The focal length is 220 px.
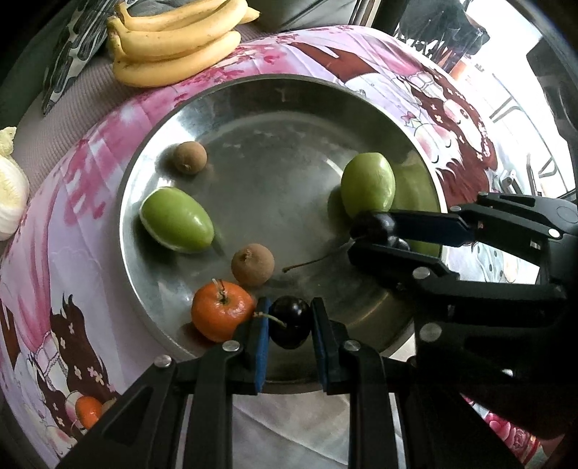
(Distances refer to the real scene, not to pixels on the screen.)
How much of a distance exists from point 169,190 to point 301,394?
16.3cm

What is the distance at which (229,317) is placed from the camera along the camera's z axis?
0.373 ft

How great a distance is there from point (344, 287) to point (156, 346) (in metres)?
0.143

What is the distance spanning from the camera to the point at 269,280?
0.483 ft

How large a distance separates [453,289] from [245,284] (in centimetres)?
11.1

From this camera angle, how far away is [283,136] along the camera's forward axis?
17.3 cm

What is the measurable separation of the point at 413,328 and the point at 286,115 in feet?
0.642

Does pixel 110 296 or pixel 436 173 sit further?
pixel 436 173

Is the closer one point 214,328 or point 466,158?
point 214,328

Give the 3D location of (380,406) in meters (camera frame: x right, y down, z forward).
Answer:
(0.026, 0.045, 0.047)

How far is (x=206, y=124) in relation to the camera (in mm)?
159

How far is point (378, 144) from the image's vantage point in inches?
6.59

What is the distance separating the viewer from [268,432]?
0.122m

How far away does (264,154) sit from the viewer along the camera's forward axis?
0.168 m

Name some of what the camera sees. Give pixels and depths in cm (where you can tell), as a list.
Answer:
- green fruit (369, 186): 13.3 cm
- pale cabbage (11, 202)
- round steel tray (152, 180): 13.9 cm
- small tangerine (89, 411)
- dark cherry (291, 321): 10.7 cm

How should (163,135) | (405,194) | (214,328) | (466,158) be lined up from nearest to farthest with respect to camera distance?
(214,328) → (163,135) → (405,194) → (466,158)

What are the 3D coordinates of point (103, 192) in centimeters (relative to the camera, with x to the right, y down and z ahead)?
(-16.6, -5.1, 14.3)

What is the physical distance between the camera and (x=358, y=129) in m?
0.169
